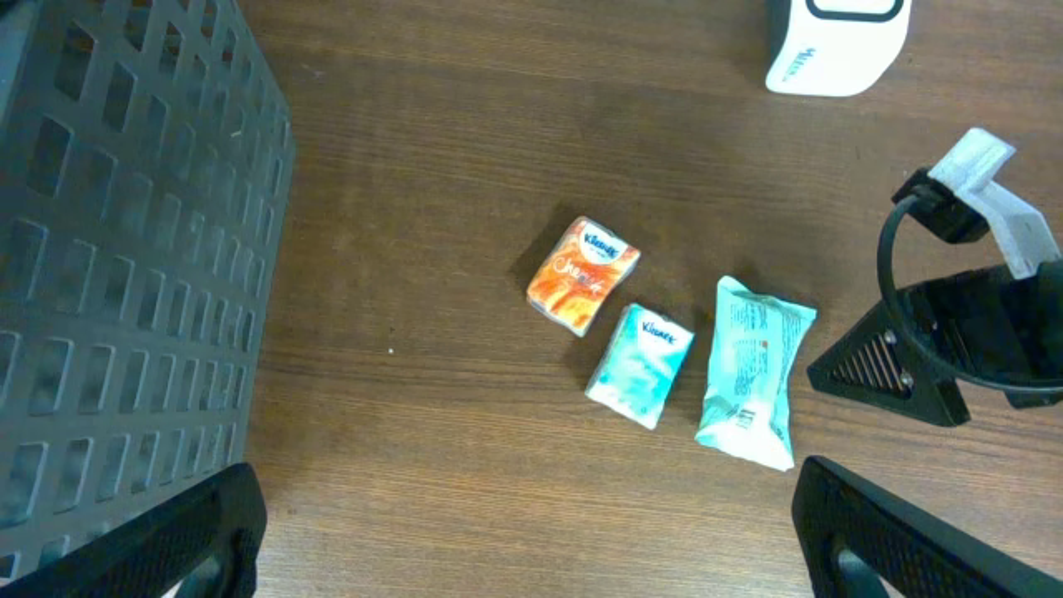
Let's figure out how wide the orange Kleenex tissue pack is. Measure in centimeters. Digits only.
5.0
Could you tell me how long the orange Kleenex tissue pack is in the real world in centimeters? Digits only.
7.9
